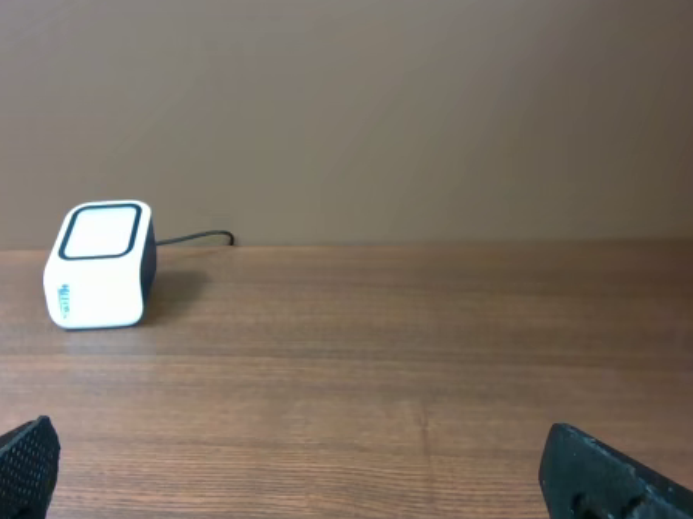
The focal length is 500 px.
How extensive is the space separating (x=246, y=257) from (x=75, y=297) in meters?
0.21

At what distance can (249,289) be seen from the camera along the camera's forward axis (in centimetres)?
52.7

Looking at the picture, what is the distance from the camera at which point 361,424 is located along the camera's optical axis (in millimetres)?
353

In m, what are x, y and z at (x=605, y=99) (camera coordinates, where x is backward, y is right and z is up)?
(-0.572, 0.280, 0.174)

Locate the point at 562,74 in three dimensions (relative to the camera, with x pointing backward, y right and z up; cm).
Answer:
(-55.8, 22.9, 19.8)

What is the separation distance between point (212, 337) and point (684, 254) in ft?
1.77

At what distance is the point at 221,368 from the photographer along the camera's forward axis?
406 mm

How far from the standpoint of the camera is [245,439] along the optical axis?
1.108ft

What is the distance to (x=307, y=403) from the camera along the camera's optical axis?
1.219ft

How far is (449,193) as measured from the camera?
61.4 cm

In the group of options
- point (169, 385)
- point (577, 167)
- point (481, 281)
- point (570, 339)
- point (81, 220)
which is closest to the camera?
point (169, 385)

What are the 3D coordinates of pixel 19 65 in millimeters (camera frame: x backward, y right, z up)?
(-525, -364, 217)

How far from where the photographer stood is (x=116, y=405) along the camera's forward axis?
1.191 ft

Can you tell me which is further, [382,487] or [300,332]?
[300,332]

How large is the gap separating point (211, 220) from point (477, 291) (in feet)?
1.07

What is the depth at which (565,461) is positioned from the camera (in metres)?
0.09

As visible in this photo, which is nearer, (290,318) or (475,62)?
(290,318)

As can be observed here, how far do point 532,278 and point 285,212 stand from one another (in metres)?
0.29

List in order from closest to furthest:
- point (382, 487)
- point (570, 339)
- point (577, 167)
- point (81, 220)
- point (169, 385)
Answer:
point (382, 487)
point (169, 385)
point (570, 339)
point (81, 220)
point (577, 167)

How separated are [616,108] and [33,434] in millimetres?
636

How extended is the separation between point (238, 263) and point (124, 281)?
163 mm

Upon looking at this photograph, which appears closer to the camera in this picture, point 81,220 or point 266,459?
point 266,459

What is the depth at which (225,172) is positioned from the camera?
59.1 cm
